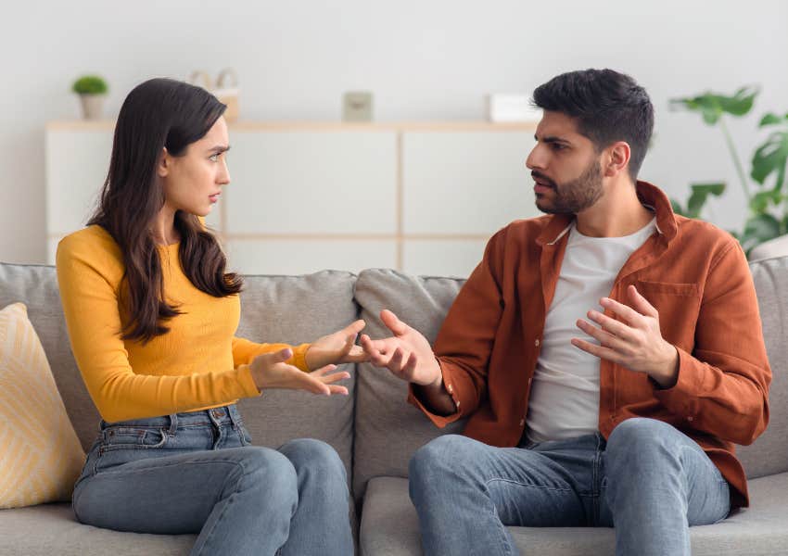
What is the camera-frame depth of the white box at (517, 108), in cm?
473.4
